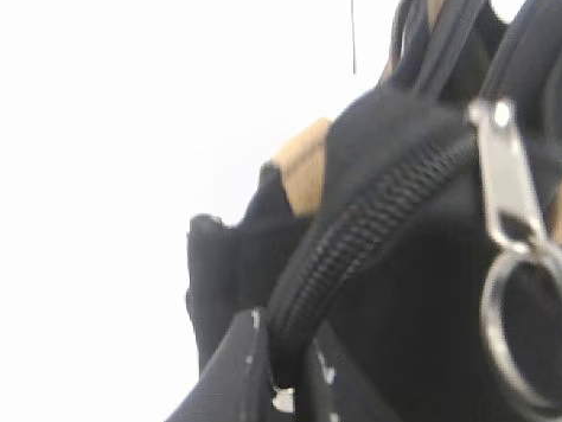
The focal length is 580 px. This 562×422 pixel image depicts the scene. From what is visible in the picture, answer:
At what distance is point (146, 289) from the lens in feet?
0.87

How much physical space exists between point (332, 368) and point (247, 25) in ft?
1.23

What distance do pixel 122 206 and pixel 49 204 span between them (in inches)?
1.48

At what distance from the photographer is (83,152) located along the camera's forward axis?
12.97 inches

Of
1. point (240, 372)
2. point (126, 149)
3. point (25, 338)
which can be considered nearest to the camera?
point (240, 372)

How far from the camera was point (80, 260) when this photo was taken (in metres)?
0.27

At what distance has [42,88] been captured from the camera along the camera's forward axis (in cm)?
35.8

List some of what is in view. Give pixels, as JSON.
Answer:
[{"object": "zipper", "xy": [365, 222]}, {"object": "bag", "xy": [413, 330]}, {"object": "metal ring", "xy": [543, 339]}]

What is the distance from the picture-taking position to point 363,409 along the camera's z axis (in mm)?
82

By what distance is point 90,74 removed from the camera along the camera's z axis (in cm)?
37.4

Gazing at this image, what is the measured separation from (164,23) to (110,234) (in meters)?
0.17

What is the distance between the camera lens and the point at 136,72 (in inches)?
15.19

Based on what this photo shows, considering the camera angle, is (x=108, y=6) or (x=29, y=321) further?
(x=108, y=6)

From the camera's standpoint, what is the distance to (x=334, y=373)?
91 millimetres

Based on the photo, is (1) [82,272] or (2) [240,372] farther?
(1) [82,272]

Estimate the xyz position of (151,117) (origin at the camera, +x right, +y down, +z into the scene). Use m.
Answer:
(-0.079, -0.057, 0.354)

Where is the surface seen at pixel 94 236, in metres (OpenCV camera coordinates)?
(-0.091, 0.012, 0.283)

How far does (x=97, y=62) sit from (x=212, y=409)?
33.4 cm
